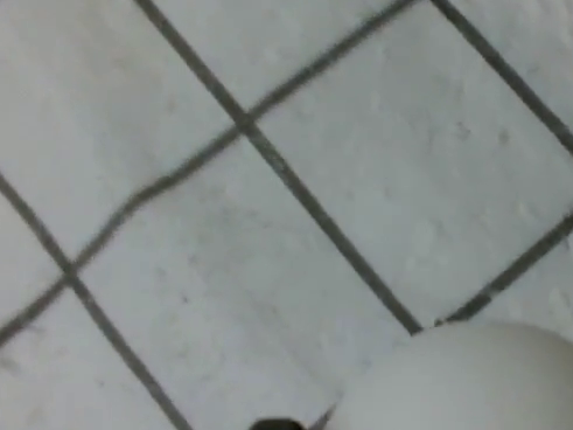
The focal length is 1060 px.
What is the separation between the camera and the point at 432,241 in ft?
0.56

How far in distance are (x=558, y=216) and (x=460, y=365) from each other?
0.06m

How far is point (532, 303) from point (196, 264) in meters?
0.06

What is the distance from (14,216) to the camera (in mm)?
190

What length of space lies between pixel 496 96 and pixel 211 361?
64 mm

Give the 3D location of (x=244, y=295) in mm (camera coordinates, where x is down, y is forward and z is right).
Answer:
(13, 176, -7)

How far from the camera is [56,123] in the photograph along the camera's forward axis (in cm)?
19.1

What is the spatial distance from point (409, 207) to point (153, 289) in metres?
0.04

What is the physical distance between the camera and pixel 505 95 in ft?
0.57

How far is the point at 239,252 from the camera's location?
178 mm

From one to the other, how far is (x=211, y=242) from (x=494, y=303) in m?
0.05

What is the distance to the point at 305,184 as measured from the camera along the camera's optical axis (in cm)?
17.8

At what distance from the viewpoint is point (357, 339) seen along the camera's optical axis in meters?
0.17

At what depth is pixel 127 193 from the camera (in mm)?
185

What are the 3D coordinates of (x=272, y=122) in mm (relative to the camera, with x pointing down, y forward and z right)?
(-16, 182, -2)

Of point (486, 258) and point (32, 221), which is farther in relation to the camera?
point (32, 221)

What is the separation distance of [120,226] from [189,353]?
25 millimetres

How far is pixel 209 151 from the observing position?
183 millimetres

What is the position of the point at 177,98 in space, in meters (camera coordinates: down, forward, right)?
(-0.020, 0.187, -0.018)
